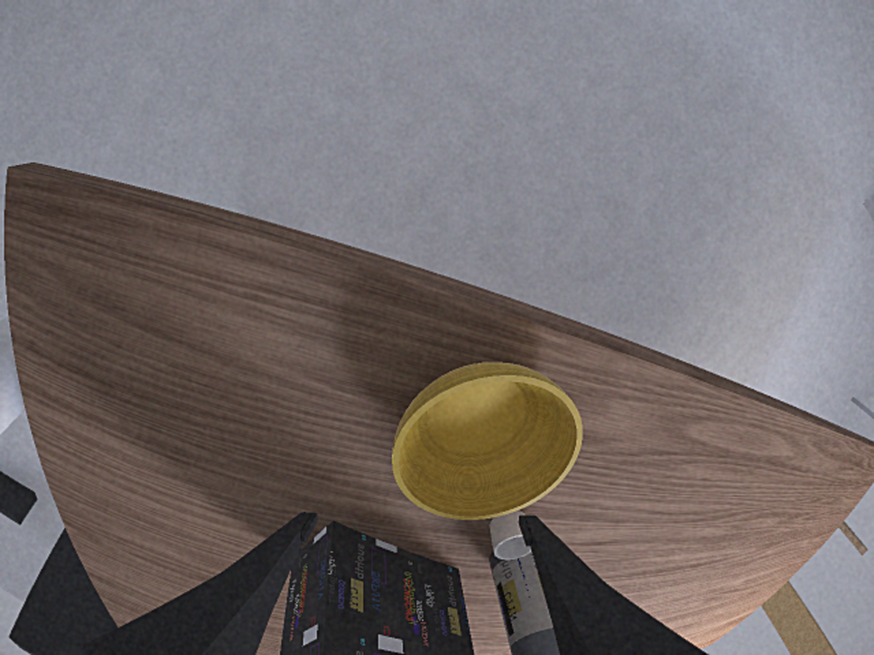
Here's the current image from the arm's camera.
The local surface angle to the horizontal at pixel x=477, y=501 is 77 degrees.
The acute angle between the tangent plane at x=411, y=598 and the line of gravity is 0 degrees.
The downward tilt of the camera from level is 65 degrees.
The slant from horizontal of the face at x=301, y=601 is 90 degrees.
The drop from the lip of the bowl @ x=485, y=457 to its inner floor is 3.8 cm.
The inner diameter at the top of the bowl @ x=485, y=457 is 9.4 cm.
